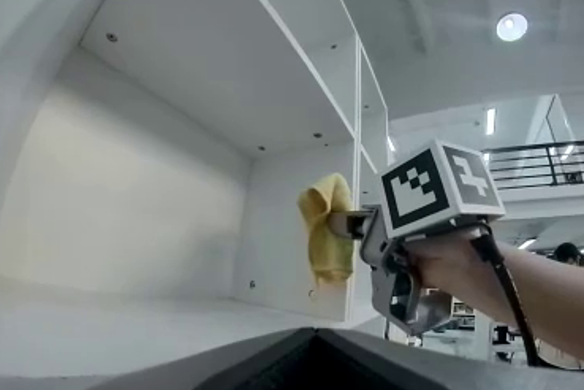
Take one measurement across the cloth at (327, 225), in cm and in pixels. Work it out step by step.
Actual size ≈ 15.4 cm
Endpoints: (321, 178), (336, 286)
Size in the image = √((336 - 321)² + (286 - 178)²) = 109 px
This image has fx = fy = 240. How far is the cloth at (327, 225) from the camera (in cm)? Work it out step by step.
Distance from the camera = focal length × actual size / size in the image = 240 × 15.4 / 109 = 33.9 cm
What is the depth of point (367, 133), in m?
0.735
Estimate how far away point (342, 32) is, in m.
0.492
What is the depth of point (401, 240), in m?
0.189
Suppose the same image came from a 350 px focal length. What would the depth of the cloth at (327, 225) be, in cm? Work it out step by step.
Distance from the camera = focal length × actual size / size in the image = 350 × 15.4 / 109 = 49.4 cm
